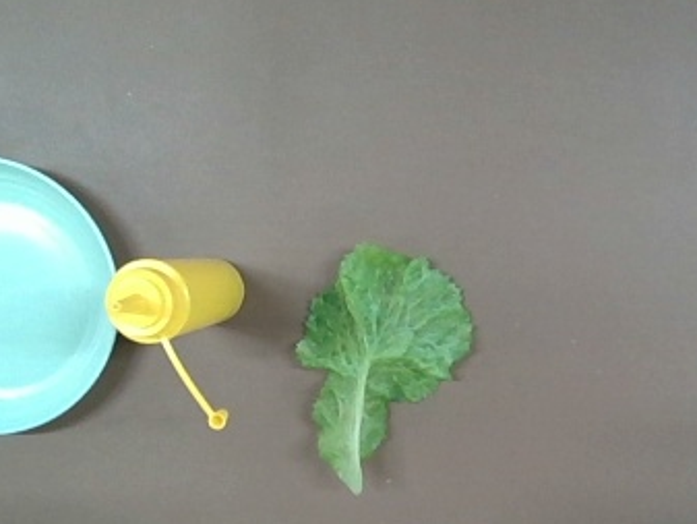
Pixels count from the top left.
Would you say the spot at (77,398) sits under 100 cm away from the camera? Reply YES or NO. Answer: YES
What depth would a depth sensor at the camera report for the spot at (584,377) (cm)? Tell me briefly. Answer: The spot at (584,377) sits 57.0 cm from the camera.
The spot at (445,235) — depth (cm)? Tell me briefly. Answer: The spot at (445,235) is at a depth of 57.9 cm.
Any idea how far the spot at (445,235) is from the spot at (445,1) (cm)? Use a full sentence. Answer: Between the spot at (445,235) and the spot at (445,1), the distance is 16.3 cm.
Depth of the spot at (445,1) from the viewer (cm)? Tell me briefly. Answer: The scene depth at the spot at (445,1) is 57.5 cm.
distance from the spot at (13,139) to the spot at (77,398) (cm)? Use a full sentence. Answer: The estimated distance from the spot at (77,398) to the spot at (13,139) is 19.3 cm.
